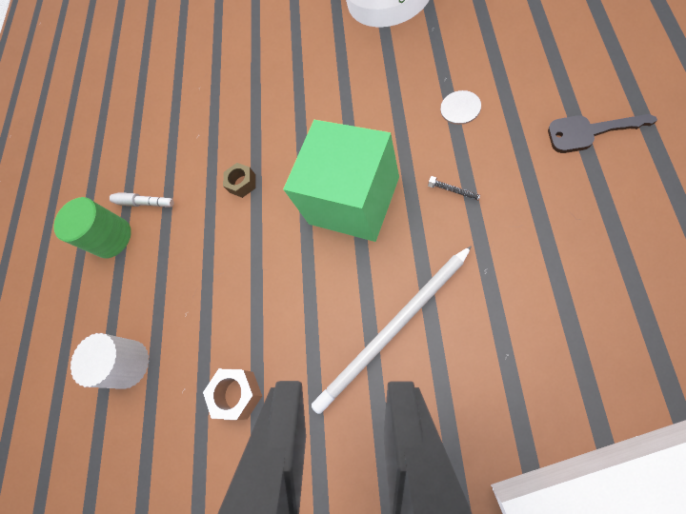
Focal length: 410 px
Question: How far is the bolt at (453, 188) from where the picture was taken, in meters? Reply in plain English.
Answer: The depth of the bolt at (453, 188) is 0.244 meters.

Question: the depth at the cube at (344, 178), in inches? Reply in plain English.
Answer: The z-distance from the camera to the cube at (344, 178) is 8.4 inches.

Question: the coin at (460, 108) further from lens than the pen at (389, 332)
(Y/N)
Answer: Y

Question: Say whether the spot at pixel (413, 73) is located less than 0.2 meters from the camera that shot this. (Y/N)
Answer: N

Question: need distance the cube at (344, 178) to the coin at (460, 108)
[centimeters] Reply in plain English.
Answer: The cube at (344, 178) and the coin at (460, 108) are 10.5 centimeters apart.

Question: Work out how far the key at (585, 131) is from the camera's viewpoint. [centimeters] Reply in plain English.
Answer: The key at (585, 131) is at a depth of 23.8 centimeters.

